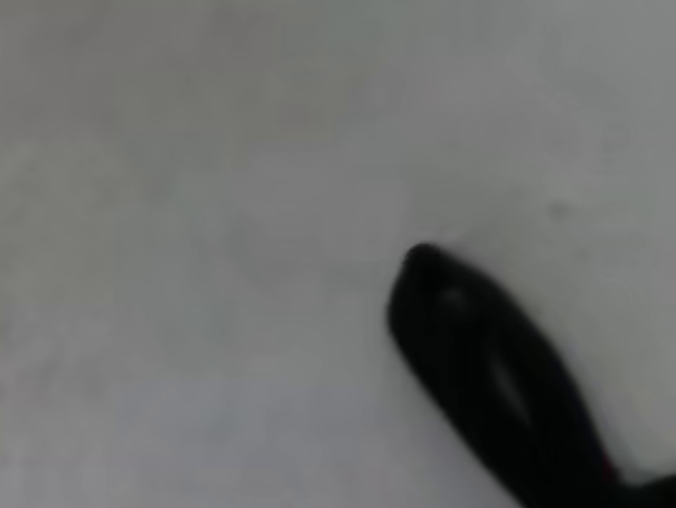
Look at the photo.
The surface at 313,11 and the surface at 674,298 sit about 7.0 centimeters from each other.
The distance from the camera to the surface at 674,298 is 21.6 centimeters.
The camera depth at the surface at 542,59 is 22.8 centimeters.
In the real scene, the surface at 656,189 and the surface at 387,280 are separated by 4.1 centimeters, point to point.
